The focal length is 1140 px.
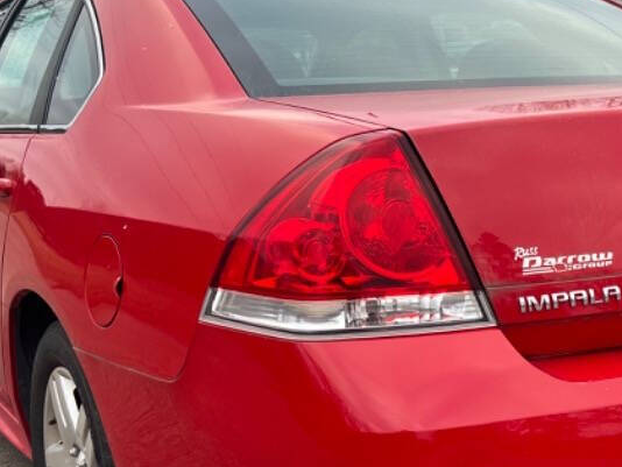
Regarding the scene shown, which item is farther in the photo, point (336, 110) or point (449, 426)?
point (336, 110)

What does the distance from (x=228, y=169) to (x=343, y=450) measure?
1.81 ft

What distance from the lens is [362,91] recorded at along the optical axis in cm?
233

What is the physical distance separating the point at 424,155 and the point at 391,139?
0.06 meters

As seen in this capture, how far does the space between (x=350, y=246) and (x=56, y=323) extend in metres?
1.07

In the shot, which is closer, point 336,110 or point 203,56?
point 336,110

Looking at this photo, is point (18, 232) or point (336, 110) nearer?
point (336, 110)

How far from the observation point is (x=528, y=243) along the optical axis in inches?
71.3

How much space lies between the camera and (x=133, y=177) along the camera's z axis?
228 cm

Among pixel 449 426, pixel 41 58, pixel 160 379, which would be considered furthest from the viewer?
pixel 41 58

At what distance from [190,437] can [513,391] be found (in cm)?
60

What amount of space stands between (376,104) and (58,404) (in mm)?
1093

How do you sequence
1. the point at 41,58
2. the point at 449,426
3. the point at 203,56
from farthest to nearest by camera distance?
the point at 41,58
the point at 203,56
the point at 449,426

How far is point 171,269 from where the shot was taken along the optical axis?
2.04 m

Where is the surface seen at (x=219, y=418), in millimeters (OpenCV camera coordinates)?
(-152, 312, 1926)

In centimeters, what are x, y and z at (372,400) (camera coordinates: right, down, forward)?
(9, 25, 172)

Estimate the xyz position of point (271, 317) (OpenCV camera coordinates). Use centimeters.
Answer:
(-6, 13, 183)

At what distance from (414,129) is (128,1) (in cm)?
113

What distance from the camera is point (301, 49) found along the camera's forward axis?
8.33 feet

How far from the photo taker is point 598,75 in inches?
103

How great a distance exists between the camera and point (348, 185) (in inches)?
71.6

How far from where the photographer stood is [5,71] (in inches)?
139

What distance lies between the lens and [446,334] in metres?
1.77
